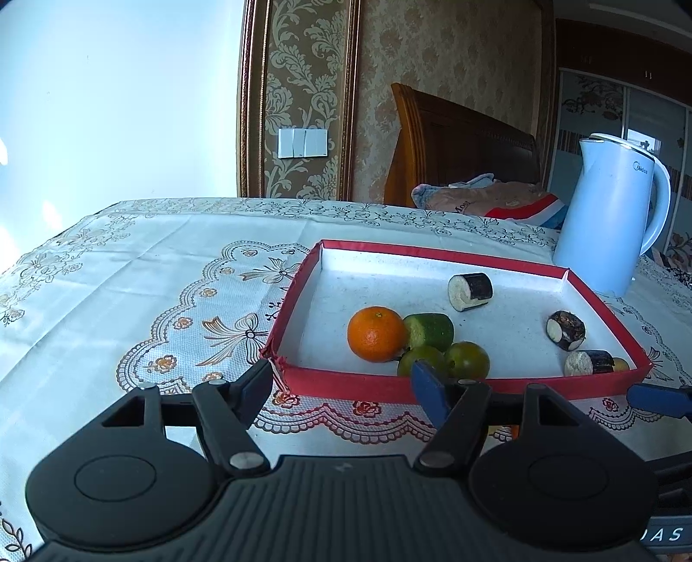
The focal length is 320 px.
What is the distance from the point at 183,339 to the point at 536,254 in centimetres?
52.3

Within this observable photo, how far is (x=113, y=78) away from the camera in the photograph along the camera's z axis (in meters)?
0.541

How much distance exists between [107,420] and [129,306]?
25.5 cm

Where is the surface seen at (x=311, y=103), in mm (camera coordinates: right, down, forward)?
(-95, -563, 878)

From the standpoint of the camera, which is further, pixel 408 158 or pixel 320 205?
pixel 408 158

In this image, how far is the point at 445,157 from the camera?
129.3 centimetres

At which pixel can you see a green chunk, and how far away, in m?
[430, 330], 0.231 m

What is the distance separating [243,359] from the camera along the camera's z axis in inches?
9.02

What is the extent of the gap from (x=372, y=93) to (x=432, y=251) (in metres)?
0.993

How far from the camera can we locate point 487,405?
3.27 inches

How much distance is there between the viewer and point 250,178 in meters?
0.853

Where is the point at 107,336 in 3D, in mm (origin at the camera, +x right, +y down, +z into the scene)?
(-208, 43, 230)

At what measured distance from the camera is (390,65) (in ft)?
3.451

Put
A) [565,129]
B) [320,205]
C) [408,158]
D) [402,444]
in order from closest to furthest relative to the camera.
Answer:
[402,444], [320,205], [408,158], [565,129]

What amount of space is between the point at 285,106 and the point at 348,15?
422 mm

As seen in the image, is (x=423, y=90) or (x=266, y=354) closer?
(x=266, y=354)

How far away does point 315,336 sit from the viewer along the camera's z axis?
0.259m

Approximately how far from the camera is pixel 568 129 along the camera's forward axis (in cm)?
261.5
